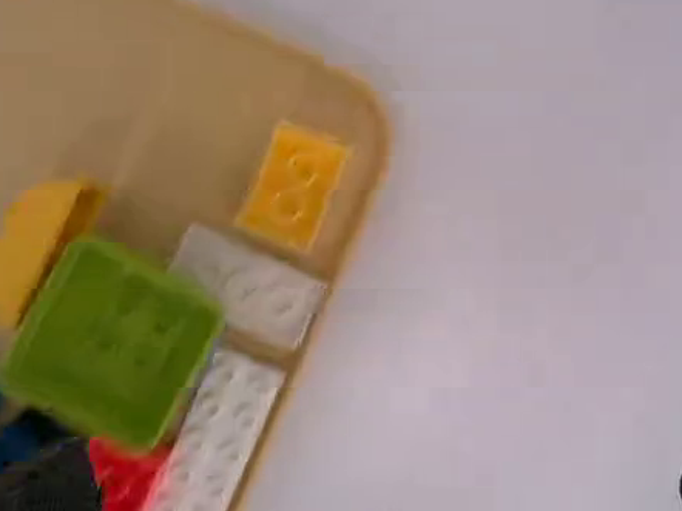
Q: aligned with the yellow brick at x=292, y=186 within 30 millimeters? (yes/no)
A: No.
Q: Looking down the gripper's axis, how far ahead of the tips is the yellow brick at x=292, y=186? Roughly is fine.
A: 170 millimeters.
